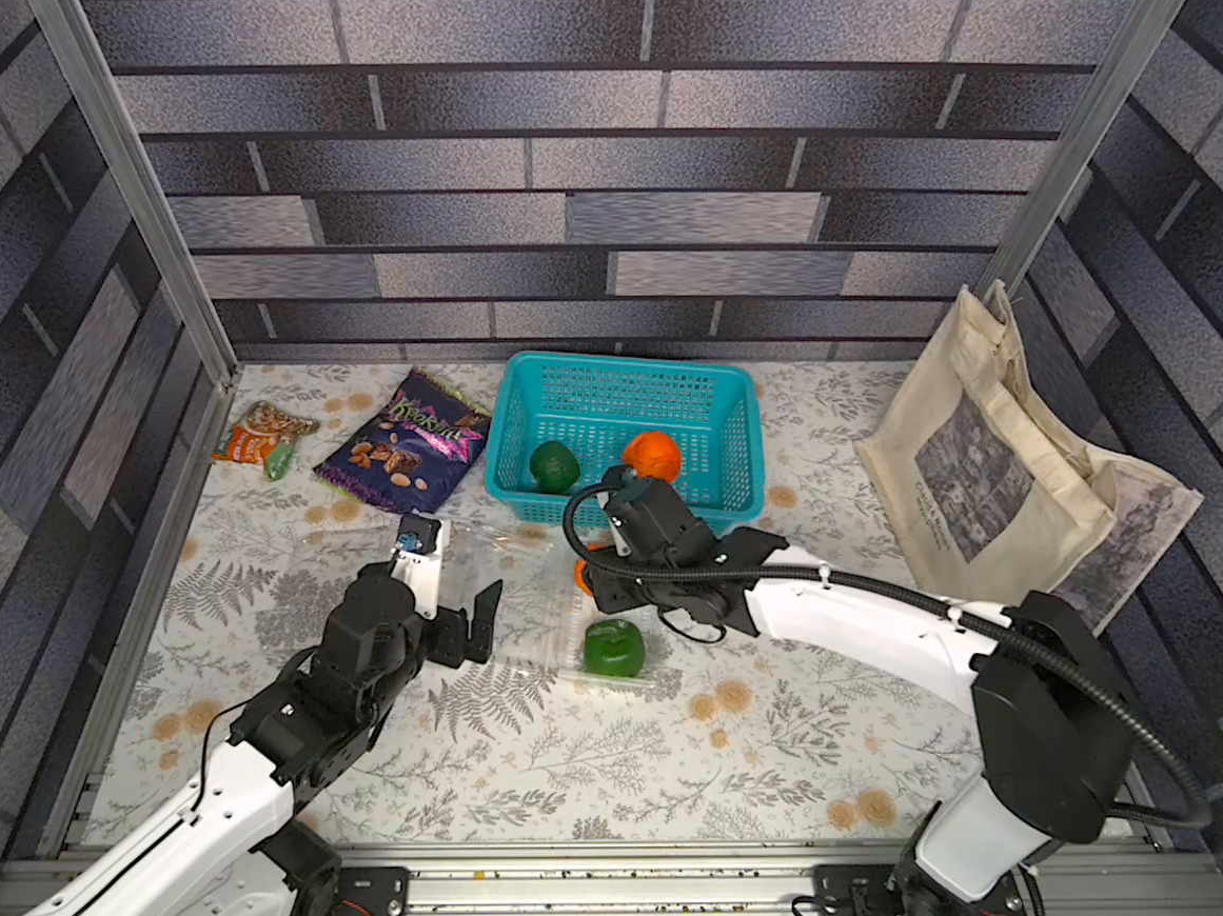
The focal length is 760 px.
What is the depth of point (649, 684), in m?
0.888
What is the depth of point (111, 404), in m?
0.970
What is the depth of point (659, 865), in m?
0.796
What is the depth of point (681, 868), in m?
0.793
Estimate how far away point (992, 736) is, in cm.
46.4
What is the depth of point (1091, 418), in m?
0.957
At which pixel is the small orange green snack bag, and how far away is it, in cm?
(267, 436), 109.1 cm
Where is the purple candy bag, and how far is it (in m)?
(411, 453), 1.055 m
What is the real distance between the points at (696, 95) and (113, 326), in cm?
79.0
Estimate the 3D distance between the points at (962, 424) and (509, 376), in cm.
58.4
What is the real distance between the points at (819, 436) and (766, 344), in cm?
19.3
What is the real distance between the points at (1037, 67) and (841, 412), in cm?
50.2
